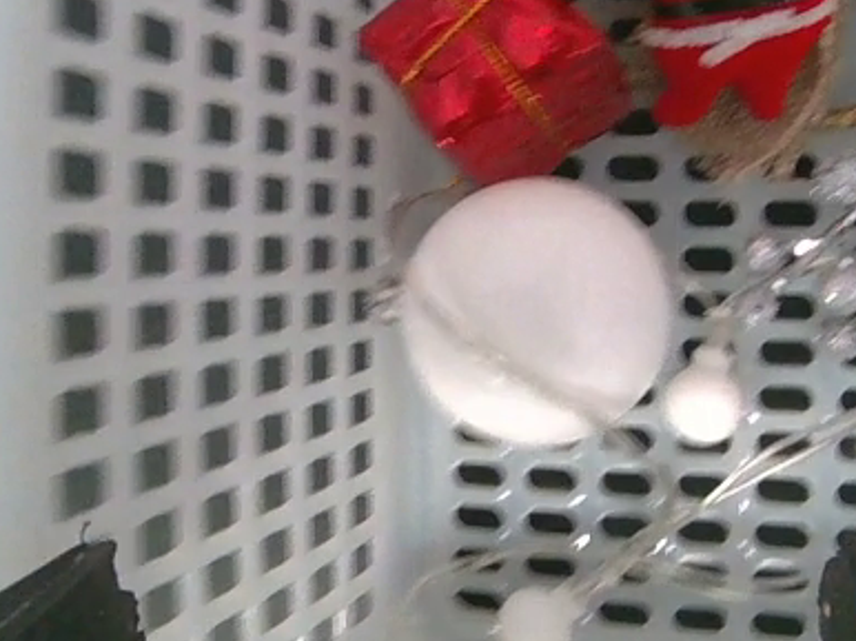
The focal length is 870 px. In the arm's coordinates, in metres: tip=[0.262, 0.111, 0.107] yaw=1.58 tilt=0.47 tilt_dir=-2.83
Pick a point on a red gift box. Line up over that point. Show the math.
Red gift box: pixel (511, 80)
Spot straight below the gripper: (542, 435)
Gap right in the picture ≈ -0.002 m
Gap up in the picture ≈ 0.069 m
Picture right, in the arm's axes = (cos(yaw), sin(yaw)) = (cos(1.58), sin(1.58)) = (-0.009, 1.000)
Picture up, in the arm's axes = (-sin(yaw), cos(yaw)) = (-1.000, -0.009)
Move = gap right × picture right + gap up × picture up = -0.002 × (-0.009, 1.000) + 0.069 × (-1.000, -0.009) = (-0.069, -0.003) m
Goal = tip + move = (0.262, 0.111) + (-0.069, -0.003) = (0.193, 0.108) m
Distance to move = √((-0.069)² + (-0.003)²) = 0.069 m
Lined up before the move (within 0.02 m)? 0.069 ≥ 0.02, so no
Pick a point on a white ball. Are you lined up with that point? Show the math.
White ball: pixel (539, 265)
Spot straight below the gripper: (542, 435)
Gap right in the picture ≈ 0.002 m
Gap up in the picture ≈ 0.036 m
Picture right, in the arm's axes = (cos(yaw), sin(yaw)) = (cos(1.58), sin(1.58)) = (-0.009, 1.000)
Picture up, in the arm's axes = (-sin(yaw), cos(yaw)) = (-1.000, -0.009)
Move = gap right × picture right + gap up × picture up = 0.002 × (-0.009, 1.000) + 0.036 × (-1.000, -0.009) = (-0.036, 0.002) m
Goal = tip + move = (0.262, 0.111) + (-0.036, 0.002) = (0.226, 0.113) m
Distance to move = √((-0.036)² + 0.002²) = 0.036 m
Lined up (within 0.02 m)? 0.036 ≥ 0.02, so no
